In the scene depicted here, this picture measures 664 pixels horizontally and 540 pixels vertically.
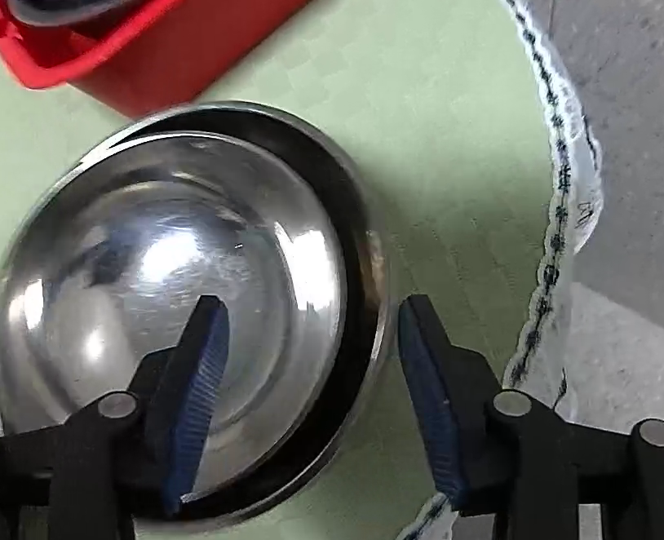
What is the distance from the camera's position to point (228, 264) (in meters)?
0.16

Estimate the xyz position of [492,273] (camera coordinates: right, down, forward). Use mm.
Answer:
(62, 3, 189)

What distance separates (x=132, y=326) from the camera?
0.16m

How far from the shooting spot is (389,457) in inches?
6.77

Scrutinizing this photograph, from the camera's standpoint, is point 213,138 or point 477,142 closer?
point 213,138

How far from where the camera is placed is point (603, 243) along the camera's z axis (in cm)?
84.9

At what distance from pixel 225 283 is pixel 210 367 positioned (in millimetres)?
56

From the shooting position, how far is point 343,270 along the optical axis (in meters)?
0.14

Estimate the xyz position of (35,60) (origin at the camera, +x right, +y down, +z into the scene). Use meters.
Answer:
(-0.143, -0.095, 0.196)

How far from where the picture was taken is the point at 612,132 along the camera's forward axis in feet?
1.95

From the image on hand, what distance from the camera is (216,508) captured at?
0.12m

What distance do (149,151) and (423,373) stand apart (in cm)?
11.8

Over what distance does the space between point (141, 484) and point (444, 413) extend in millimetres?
51

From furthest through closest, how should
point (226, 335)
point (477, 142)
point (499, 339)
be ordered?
point (477, 142) > point (499, 339) > point (226, 335)

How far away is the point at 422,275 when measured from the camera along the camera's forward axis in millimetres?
195

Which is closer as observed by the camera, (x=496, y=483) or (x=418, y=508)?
(x=496, y=483)

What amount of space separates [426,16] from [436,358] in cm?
21.2
